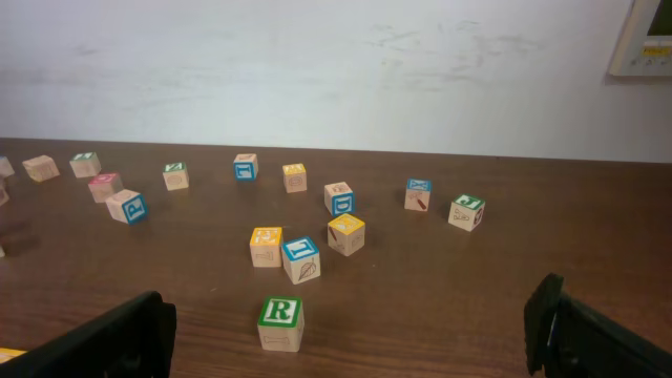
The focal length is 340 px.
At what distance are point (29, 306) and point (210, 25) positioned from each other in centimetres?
45.5

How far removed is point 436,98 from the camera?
565 millimetres

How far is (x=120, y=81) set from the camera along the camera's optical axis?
624 millimetres

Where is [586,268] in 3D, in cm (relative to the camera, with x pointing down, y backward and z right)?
(8.3, -35.0, 26.3)

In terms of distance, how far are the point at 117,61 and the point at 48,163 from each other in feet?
0.689

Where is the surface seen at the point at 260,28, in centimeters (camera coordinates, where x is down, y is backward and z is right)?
(-25.8, -54.9, -11.7)

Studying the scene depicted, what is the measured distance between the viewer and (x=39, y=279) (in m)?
0.350

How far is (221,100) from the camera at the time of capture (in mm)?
617

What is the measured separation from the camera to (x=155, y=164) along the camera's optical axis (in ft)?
1.932

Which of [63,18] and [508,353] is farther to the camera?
[63,18]

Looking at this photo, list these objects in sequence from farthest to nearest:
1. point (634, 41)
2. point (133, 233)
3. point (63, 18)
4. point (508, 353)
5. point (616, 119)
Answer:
point (63, 18)
point (616, 119)
point (634, 41)
point (133, 233)
point (508, 353)

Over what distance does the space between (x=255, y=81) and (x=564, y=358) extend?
59.2 centimetres

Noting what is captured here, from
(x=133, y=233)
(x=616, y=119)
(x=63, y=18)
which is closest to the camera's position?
(x=133, y=233)

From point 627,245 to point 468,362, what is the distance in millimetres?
268

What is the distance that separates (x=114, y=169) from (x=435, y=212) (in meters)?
0.524

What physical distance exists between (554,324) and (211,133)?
65.4 centimetres

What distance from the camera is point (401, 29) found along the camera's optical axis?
522 mm

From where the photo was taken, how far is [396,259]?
1.207ft

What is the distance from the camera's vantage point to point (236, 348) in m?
0.278

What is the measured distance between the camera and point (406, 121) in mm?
590

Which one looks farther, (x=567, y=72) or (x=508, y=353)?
(x=567, y=72)

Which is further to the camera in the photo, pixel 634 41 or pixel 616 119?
pixel 616 119

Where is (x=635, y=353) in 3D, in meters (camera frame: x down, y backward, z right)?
(0.029, -0.060, 0.054)
